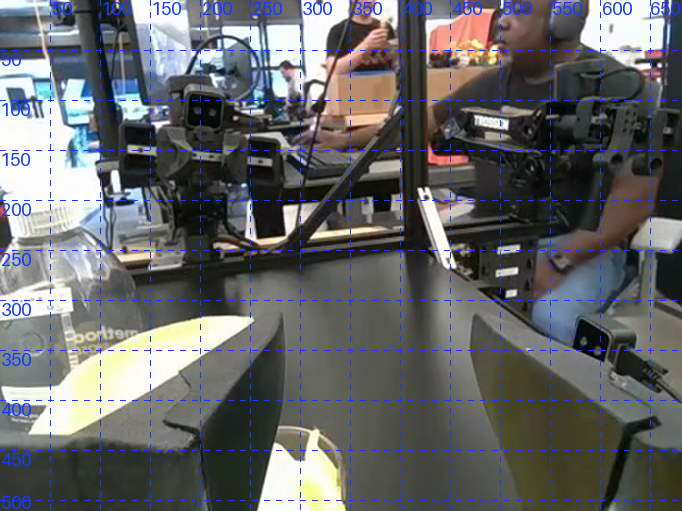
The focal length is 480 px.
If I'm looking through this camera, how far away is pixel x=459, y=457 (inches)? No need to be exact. about 13 inches
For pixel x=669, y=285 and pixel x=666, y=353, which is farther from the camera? pixel x=669, y=285
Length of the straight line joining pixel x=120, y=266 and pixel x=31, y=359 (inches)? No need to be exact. about 3 inches
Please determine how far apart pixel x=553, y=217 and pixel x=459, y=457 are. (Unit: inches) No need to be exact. about 26 inches
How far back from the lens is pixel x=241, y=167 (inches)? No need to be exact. about 23 inches
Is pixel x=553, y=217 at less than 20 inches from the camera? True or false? false
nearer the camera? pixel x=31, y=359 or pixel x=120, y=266 pixel x=31, y=359
